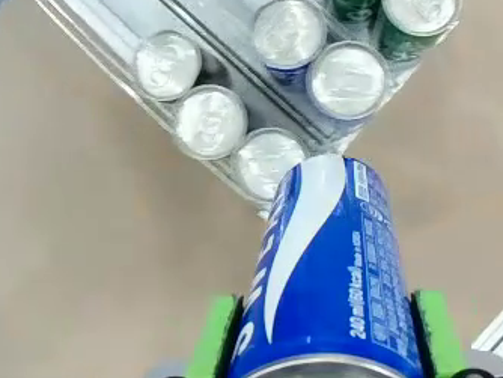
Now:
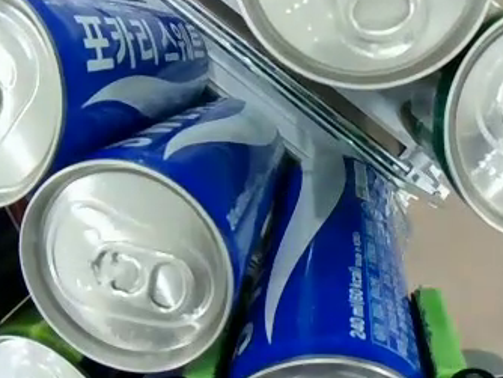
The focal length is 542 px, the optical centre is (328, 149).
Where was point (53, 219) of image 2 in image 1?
[256, 19]
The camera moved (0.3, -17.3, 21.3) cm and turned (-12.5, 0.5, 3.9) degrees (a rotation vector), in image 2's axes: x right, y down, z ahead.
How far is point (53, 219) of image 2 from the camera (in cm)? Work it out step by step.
In image 1: (256, 19)
Lens distortion: too large to triangulate
Depth by eye ≈ 11.0 cm
